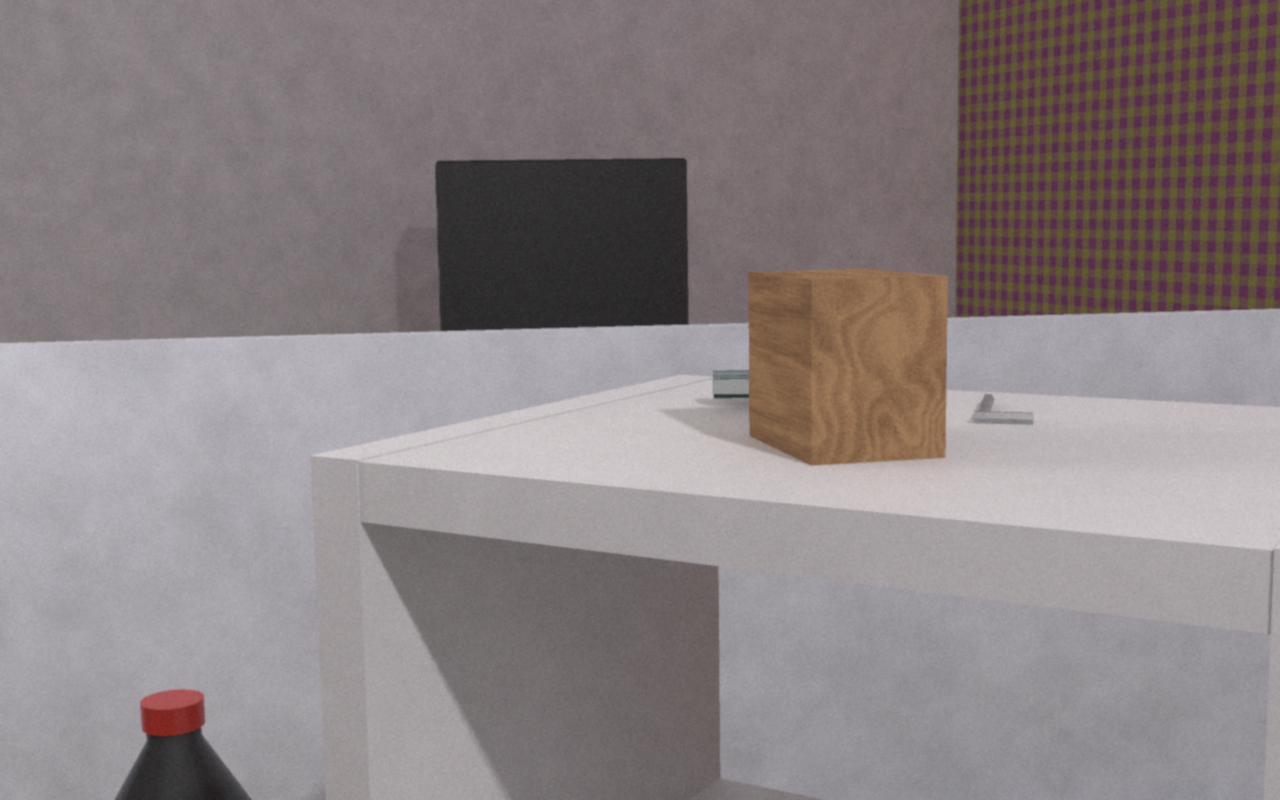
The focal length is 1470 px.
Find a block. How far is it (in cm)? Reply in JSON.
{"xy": [848, 364], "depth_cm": 39.1}
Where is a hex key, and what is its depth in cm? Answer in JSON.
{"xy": [1000, 417], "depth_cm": 46.0}
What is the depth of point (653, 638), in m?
0.561
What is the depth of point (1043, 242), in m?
3.349
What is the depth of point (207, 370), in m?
0.907
